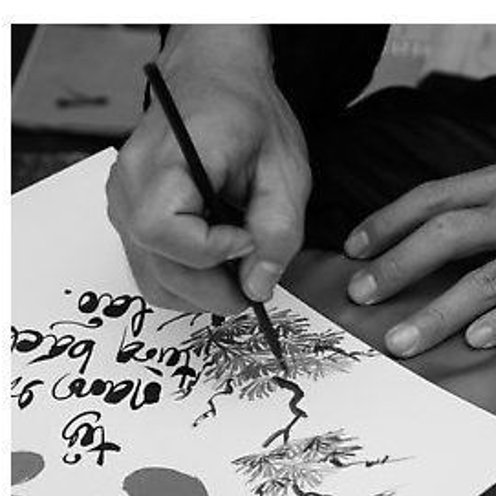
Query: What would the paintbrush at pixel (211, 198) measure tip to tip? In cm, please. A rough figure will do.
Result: ~20 centimeters
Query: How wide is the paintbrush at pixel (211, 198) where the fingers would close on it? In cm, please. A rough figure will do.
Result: ~1 centimeter
